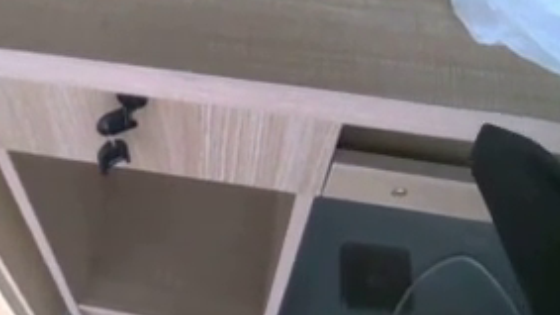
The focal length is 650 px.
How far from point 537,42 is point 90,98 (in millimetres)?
291

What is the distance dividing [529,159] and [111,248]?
0.930 meters

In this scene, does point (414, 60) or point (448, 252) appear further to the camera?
point (448, 252)

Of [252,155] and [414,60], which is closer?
[414,60]

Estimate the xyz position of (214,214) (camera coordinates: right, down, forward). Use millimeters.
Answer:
(-106, 93, 1047)

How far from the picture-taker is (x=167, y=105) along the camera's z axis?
46.4cm

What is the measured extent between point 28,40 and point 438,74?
266mm

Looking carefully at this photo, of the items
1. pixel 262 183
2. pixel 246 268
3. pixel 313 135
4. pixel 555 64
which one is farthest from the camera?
pixel 246 268

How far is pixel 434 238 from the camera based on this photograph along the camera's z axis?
121.1cm

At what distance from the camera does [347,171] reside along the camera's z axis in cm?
51.8

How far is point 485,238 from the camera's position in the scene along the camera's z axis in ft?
4.024

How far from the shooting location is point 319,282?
3.733 ft

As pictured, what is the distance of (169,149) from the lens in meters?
0.513

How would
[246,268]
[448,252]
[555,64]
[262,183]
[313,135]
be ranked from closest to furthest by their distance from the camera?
[555,64] → [313,135] → [262,183] → [246,268] → [448,252]

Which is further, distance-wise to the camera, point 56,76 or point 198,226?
point 198,226

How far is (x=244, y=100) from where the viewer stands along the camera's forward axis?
0.427 metres

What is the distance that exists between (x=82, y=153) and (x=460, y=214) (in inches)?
12.44

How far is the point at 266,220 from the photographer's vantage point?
41.59 inches

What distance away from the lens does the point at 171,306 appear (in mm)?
957

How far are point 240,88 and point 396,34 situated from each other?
0.365 feet

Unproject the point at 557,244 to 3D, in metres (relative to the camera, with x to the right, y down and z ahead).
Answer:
(0.043, 0.014, 0.112)

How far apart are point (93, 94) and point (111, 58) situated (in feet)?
0.191

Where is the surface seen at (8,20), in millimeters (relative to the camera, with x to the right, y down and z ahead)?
(-183, -94, 421)
